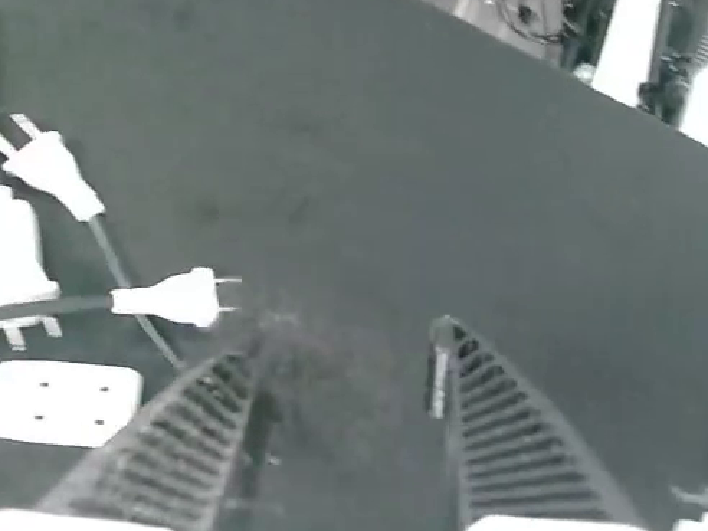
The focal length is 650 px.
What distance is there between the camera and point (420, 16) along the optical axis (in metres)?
0.330

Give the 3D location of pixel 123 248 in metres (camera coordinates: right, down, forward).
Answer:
(-0.098, -0.007, 0.278)

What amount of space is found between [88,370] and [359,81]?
179mm

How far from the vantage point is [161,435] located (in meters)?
0.097

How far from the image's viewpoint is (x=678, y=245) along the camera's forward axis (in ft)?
1.108

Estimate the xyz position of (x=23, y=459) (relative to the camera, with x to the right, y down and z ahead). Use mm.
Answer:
(-127, 75, 256)

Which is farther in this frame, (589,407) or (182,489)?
(589,407)

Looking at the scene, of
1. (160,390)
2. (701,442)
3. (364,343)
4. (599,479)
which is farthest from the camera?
(701,442)

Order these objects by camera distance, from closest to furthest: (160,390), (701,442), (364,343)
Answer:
(160,390) < (364,343) < (701,442)

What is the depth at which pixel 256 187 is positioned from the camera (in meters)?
0.295

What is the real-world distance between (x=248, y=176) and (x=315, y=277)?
2.18 inches

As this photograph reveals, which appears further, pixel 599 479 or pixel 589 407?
pixel 589 407

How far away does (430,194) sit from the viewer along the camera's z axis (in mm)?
314

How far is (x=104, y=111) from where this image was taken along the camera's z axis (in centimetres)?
28.6

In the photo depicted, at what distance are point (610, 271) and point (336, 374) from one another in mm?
148

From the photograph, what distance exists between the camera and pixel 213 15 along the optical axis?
306 millimetres

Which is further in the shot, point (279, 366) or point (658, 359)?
point (658, 359)

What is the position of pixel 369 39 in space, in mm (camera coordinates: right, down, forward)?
(8, -113, 321)

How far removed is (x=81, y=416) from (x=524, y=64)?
0.872 feet

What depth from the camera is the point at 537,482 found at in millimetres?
90

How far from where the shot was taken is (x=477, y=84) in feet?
1.080

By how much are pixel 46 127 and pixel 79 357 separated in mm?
100

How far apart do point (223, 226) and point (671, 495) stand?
24.1cm
